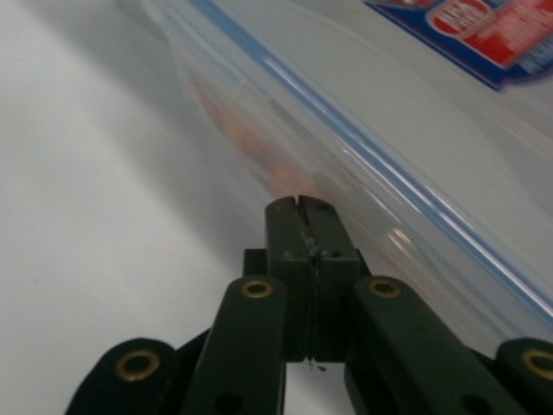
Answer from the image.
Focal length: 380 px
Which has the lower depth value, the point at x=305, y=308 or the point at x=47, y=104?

point at x=305, y=308

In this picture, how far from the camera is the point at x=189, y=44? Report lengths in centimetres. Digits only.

19.6

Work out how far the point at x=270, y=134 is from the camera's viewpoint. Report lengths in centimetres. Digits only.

16.9

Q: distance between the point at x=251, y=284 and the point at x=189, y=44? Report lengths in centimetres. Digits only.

16.4

